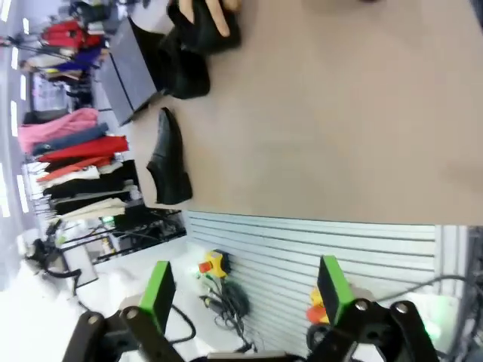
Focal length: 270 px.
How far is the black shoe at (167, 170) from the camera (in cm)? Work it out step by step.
Real span ≈ 22.8 cm
Endpoints: (158, 124), (174, 203)
Span in the image = √((174 - 158)² + (203 - 124)²) = 81 px
Depth = focal length · real span / span in the image = 270 · 22.8 / 81 = 76.0 cm
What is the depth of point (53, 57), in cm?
272.6
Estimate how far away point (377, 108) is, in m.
0.307
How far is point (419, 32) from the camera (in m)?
0.233
